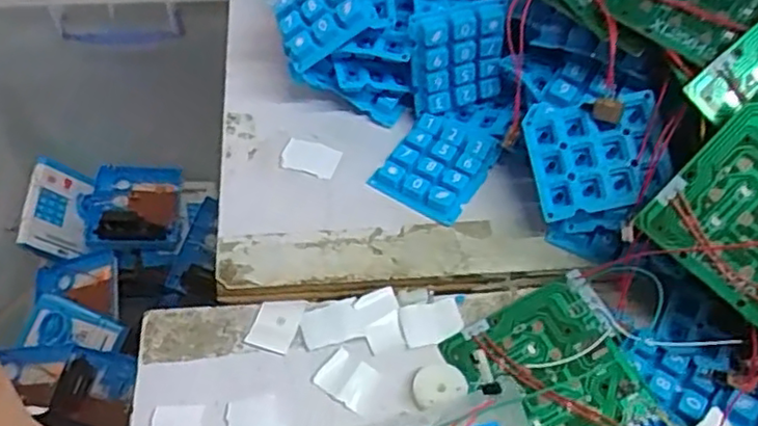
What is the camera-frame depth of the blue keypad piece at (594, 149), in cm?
31.5
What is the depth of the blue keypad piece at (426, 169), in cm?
35.2
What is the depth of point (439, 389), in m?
0.29
